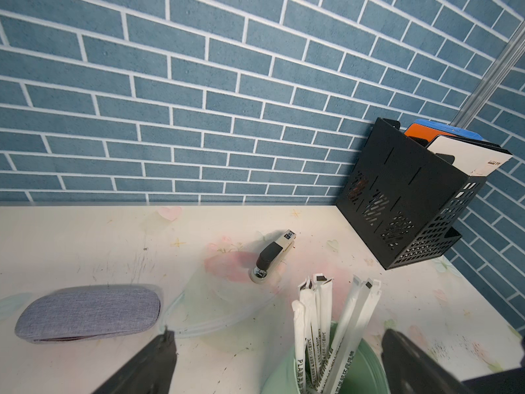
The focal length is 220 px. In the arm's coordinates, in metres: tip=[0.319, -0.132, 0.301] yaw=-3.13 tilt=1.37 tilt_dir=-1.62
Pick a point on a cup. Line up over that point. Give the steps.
Cup: at (362, 371)
Going straight down, the gripper lands: below the picture
Offset right in the picture ≈ 0.138 m
Offset up in the picture ≈ 0.040 m
Picture right, in the arm's axes = (cos(yaw), sin(yaw)) = (cos(-3.13), sin(-3.13)) = (-1.000, -0.012)
Picture up, in the arm's axes = (-sin(yaw), cos(yaw)) = (0.012, -1.000)
Move = offset right * picture right + offset up * picture up = 0.138 * (-1.000, -0.012) + 0.040 * (0.012, -1.000) = (-0.138, -0.042) m
Target = tip + move = (0.319, -0.132) + (-0.138, -0.042) = (0.181, -0.174) m
Distance to move = sqrt((-0.138)^2 + (-0.042)^2) = 0.144 m
Lined up before the move (within 0.02 m)? 0.144 >= 0.02, so no
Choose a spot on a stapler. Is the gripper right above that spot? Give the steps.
Stapler: at (275, 251)
Going straight down, the gripper lands: below the picture
Offset right in the picture ≈ 0.062 m
Offset up in the picture ≈ 0.249 m
Picture right, in the arm's axes = (cos(yaw), sin(yaw)) = (cos(-3.13), sin(-3.13)) = (-1.000, -0.012)
Picture up, in the arm's axes = (-sin(yaw), cos(yaw)) = (0.012, -1.000)
Move = offset right * picture right + offset up * picture up = 0.062 * (-1.000, -0.012) + 0.249 * (0.012, -1.000) = (-0.059, -0.250) m
Target = tip + move = (0.319, -0.132) + (-0.059, -0.250) = (0.260, -0.382) m
Distance to move = sqrt((-0.059)^2 + (-0.250)^2) = 0.257 m
Lined up (within 0.02 m)? 0.257 >= 0.02, so no
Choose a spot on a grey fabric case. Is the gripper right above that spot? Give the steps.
Grey fabric case: at (85, 314)
Going straight down, the gripper lands: below the picture
Offset right in the picture ≈ -0.201 m
Offset up in the picture ≈ 0.111 m
Picture right, in the arm's axes = (cos(yaw), sin(yaw)) = (cos(-3.13), sin(-3.13)) = (-1.000, -0.012)
Picture up, in the arm's axes = (-sin(yaw), cos(yaw)) = (0.012, -1.000)
Move = offset right * picture right + offset up * picture up = -0.201 * (-1.000, -0.012) + 0.111 * (0.012, -1.000) = (0.202, -0.109) m
Target = tip + move = (0.319, -0.132) + (0.202, -0.109) = (0.521, -0.241) m
Distance to move = sqrt(0.202^2 + (-0.109)^2) = 0.230 m
Lined up (within 0.02 m)? 0.230 >= 0.02, so no
